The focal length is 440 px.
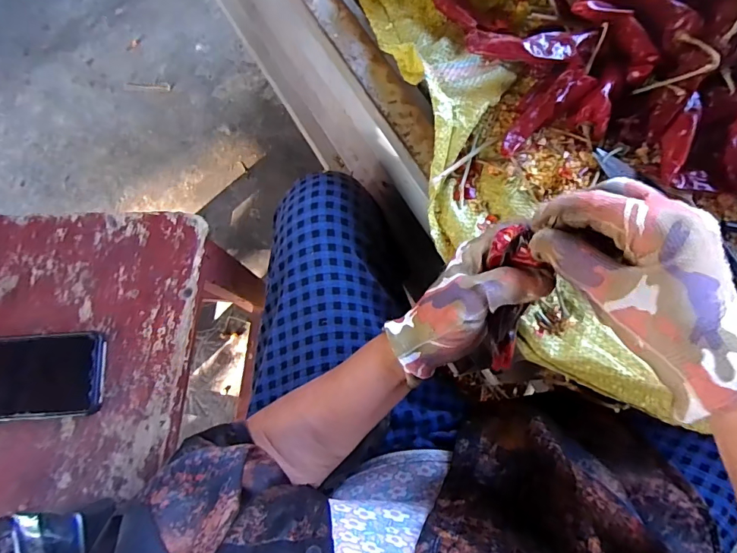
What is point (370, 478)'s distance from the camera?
369mm

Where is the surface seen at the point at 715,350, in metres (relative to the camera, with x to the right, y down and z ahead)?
(0.163, 0.035, 0.203)

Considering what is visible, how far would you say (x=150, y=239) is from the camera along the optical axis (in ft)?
1.506

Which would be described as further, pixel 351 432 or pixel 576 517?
pixel 351 432

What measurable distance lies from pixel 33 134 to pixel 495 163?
4.556 ft

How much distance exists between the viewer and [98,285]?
1.463ft

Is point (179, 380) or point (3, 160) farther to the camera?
point (3, 160)

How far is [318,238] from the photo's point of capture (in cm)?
42.8

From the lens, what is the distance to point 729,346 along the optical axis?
0.204m

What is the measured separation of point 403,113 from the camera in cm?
40.7

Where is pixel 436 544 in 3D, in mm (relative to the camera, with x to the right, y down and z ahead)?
(42, 163, 266)

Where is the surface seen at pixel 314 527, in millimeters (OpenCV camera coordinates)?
(-33, 155, 272)

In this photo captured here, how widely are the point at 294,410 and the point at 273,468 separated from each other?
0.043 meters

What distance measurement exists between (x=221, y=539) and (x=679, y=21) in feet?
1.506

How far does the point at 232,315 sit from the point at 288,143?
0.421m

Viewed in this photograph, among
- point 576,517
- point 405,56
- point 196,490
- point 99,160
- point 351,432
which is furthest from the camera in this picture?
point 99,160

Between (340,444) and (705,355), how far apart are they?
24.5 cm

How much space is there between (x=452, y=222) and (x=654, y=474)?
0.296 metres

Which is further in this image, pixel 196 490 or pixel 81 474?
pixel 81 474

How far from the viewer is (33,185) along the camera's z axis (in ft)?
3.825

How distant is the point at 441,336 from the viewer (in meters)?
0.285

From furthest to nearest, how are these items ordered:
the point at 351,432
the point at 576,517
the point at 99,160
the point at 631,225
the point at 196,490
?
1. the point at 99,160
2. the point at 351,432
3. the point at 196,490
4. the point at 576,517
5. the point at 631,225

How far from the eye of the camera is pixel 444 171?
0.366m
